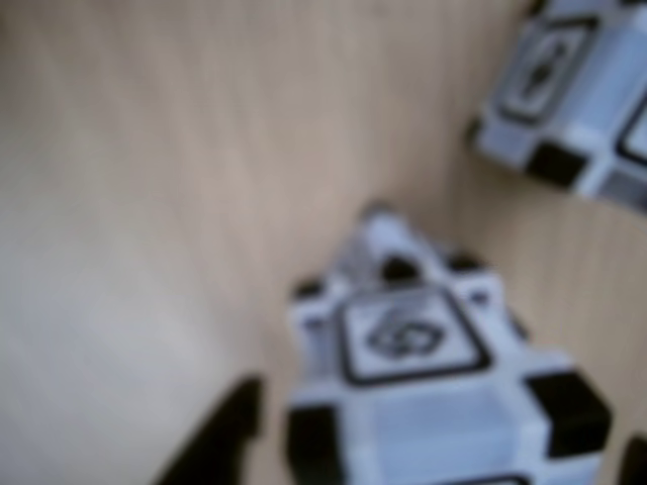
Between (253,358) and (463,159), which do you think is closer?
(463,159)

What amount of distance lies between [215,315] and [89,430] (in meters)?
0.173

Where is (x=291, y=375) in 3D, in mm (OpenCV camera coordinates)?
(-18, 100, 187)

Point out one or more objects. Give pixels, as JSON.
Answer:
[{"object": "held cube", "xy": [425, 394]}]

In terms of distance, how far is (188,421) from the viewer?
0.206 meters

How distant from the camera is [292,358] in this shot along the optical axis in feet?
0.586

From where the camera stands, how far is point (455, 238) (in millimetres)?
143

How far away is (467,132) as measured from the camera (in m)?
0.116

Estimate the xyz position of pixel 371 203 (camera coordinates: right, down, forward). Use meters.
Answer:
(0.029, -0.020, 0.130)

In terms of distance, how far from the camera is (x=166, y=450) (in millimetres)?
223

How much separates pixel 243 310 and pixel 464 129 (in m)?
0.155

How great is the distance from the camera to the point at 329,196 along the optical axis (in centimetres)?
12.6

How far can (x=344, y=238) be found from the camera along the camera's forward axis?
0.453ft

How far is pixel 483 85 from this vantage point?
10.8cm

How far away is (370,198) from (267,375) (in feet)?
0.488

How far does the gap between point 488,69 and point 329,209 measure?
91 mm
